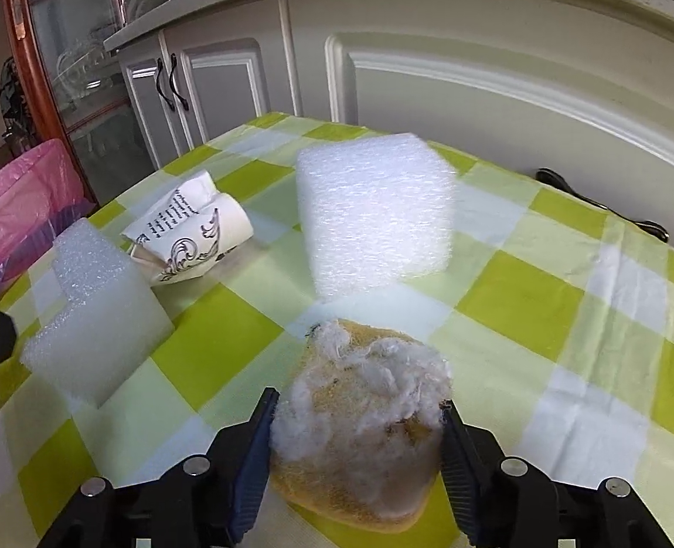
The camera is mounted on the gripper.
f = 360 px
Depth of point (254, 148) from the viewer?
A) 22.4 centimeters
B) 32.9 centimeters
B)
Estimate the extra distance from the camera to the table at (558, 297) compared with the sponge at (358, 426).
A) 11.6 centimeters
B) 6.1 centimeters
B)
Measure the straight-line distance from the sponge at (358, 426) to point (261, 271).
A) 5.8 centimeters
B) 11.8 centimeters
B)
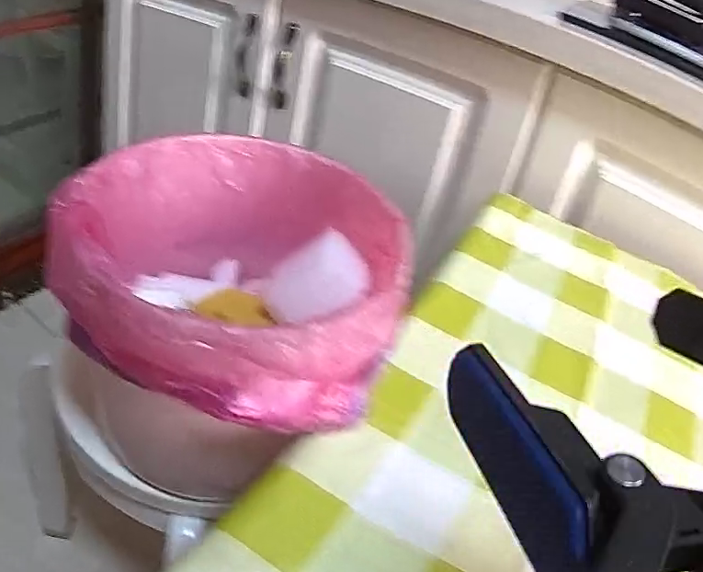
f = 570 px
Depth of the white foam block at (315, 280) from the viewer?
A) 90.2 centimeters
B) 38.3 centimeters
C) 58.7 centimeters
B)
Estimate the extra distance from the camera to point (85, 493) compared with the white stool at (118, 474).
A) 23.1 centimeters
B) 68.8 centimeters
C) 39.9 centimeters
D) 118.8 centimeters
C)
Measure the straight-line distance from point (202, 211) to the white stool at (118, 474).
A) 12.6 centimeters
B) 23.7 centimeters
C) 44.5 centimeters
B)
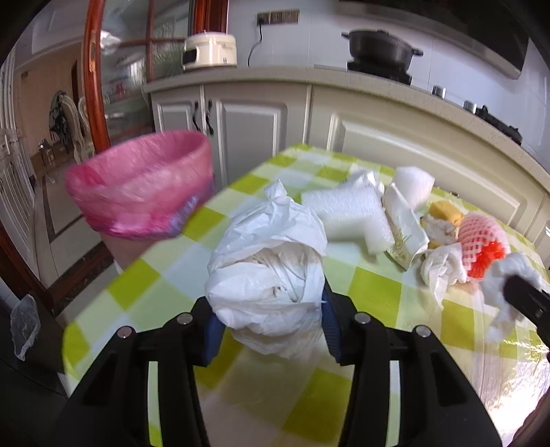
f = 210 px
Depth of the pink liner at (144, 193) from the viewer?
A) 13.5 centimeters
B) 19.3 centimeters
B)
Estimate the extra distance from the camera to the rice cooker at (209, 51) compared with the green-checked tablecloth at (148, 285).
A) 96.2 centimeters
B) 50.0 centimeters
B)
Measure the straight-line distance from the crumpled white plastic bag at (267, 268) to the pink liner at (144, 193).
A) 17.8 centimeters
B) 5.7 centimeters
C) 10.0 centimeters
A)
